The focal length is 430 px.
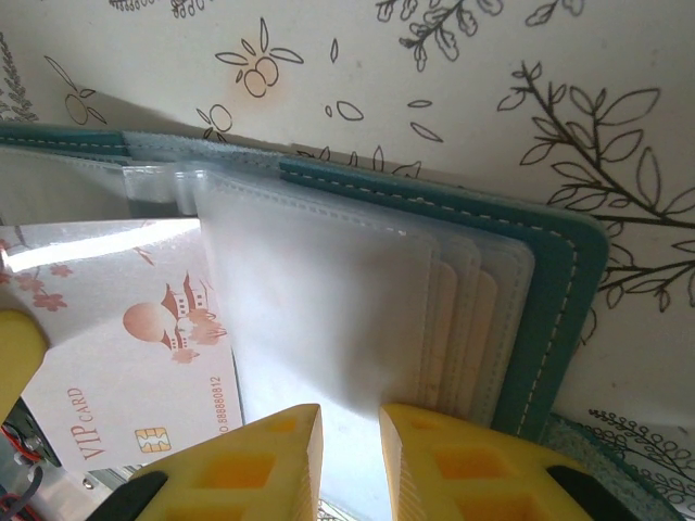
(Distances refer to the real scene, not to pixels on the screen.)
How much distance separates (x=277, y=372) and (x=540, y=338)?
62 millimetres

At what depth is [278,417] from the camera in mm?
82

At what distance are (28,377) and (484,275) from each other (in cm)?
10.3

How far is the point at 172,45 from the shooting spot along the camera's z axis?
0.085 meters

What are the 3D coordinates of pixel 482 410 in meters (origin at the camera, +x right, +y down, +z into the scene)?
(0.025, 0.029, 0.081)

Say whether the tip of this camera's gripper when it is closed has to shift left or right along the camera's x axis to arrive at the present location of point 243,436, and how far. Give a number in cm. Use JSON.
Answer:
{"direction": "left", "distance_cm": 2.0}

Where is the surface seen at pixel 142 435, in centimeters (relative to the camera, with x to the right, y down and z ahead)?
(-6.1, 5.1, 12.3)

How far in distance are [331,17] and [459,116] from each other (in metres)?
0.026

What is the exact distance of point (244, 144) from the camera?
8.8 cm

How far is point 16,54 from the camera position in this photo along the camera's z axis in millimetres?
113

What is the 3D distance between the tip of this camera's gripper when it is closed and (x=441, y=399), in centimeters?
2.1

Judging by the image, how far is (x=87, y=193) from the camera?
0.307 feet

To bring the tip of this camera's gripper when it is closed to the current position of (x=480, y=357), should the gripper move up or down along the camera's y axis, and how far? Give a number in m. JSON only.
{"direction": "up", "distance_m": 0.018}

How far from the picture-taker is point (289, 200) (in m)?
0.079

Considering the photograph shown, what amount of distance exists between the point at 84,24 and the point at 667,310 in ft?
0.418

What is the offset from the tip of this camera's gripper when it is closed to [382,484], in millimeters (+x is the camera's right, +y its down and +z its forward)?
(7, 20, 11)

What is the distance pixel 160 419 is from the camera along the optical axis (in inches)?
4.74

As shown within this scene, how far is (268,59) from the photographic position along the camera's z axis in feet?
0.248

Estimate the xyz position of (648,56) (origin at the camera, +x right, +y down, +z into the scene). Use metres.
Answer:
(0.035, -0.024, 0.050)

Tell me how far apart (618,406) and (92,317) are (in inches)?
4.37

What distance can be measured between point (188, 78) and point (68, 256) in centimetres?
4.5

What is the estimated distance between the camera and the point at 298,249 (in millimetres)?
82

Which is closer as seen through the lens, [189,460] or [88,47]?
[189,460]

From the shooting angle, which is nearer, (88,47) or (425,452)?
(425,452)
